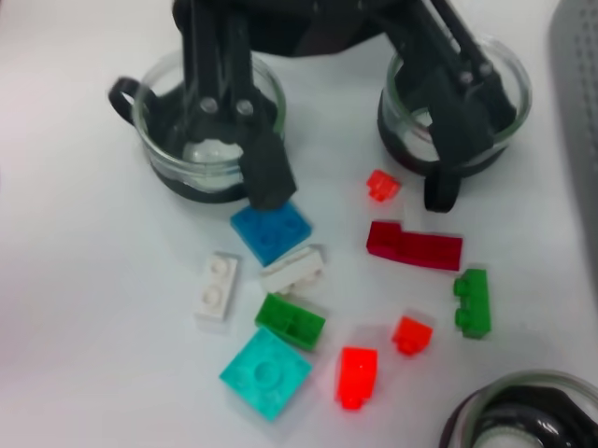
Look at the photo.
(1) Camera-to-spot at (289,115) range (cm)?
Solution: 33.8 centimetres.
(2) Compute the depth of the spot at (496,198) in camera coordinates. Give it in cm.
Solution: Roughly 32.1 centimetres from the viewpoint.
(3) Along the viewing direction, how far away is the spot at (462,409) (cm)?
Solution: 25.9 centimetres or so.
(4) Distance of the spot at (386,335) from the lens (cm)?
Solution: About 28.6 centimetres.
